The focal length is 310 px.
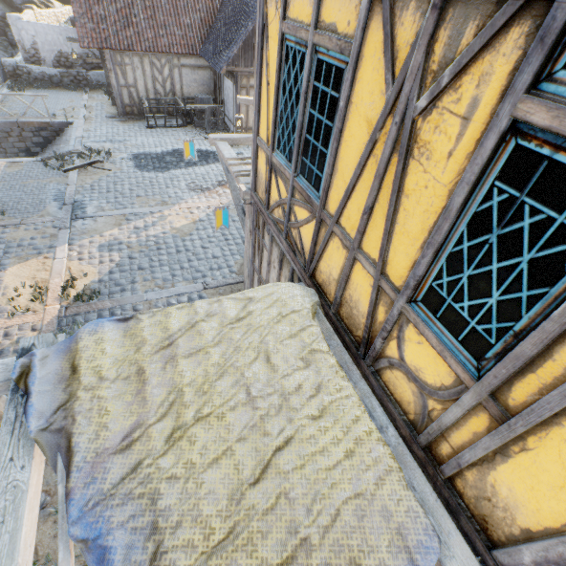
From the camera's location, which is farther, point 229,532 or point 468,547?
point 468,547

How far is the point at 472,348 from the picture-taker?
197 cm

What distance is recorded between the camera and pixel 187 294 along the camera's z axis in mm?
7665

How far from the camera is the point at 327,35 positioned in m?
2.74

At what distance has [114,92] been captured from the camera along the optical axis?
1564 cm

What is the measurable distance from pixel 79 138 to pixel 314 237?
1514 centimetres

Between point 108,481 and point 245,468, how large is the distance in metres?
0.95

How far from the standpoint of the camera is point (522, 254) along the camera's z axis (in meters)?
1.61

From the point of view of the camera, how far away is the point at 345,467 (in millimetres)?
2329

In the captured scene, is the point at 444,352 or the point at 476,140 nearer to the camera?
the point at 476,140

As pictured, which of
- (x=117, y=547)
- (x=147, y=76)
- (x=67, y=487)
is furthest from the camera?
(x=147, y=76)

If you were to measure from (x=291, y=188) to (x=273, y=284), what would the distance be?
1281 millimetres

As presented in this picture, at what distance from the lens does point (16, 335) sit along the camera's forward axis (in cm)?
631

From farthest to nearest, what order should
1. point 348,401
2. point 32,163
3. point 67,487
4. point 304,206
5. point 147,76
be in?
point 147,76
point 32,163
point 304,206
point 348,401
point 67,487

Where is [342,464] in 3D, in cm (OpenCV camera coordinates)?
(46, 140, 234)

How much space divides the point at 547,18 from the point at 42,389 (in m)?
3.91

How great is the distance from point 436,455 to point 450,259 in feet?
5.25

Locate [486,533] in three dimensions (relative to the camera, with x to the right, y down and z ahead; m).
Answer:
(1.42, 1.75, 2.12)

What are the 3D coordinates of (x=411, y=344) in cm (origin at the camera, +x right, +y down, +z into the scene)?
(104, 50, 248)

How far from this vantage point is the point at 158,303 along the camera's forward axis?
24.1 ft

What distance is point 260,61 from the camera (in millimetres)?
4173

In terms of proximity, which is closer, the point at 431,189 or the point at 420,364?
the point at 431,189

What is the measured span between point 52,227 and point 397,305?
1034cm
